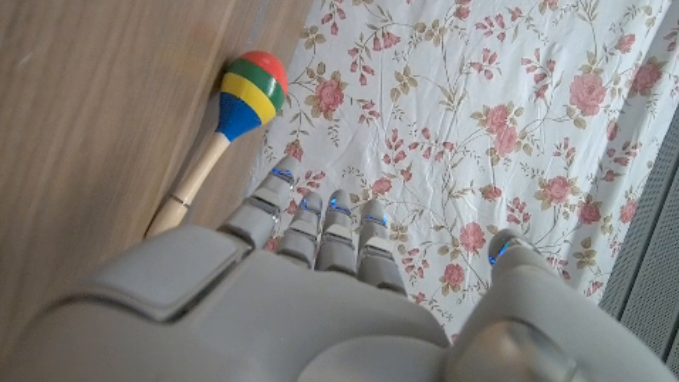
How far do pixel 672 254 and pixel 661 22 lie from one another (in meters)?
0.882

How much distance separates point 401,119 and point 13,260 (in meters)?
0.579

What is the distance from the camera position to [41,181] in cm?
13.6

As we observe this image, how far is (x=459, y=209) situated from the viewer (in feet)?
2.134

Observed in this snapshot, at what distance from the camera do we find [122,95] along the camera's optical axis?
16.7 centimetres

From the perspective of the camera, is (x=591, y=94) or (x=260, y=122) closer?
(x=260, y=122)

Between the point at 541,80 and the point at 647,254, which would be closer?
the point at 541,80

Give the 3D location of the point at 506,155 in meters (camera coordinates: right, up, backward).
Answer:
(0.350, 0.068, -0.653)

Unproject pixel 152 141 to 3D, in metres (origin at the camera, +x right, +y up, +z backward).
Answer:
(-0.124, 0.030, -0.213)

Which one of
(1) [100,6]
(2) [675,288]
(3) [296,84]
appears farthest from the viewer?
(2) [675,288]

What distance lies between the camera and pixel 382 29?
0.613 m

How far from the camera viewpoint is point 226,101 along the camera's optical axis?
0.280 metres

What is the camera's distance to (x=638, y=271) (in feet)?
3.679

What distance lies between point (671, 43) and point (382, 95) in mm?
645

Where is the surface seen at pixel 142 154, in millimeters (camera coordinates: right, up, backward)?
(-126, 22, -206)

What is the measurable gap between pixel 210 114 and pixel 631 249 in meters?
1.491

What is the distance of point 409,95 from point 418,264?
319 mm

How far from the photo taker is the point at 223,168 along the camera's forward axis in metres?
0.414

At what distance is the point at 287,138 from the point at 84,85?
0.468m

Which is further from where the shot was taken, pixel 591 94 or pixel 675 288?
pixel 675 288

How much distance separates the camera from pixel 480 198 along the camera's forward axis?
654 mm

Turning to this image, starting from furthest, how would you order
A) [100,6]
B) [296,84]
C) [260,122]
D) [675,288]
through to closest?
[675,288] > [296,84] > [260,122] > [100,6]

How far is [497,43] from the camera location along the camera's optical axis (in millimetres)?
638
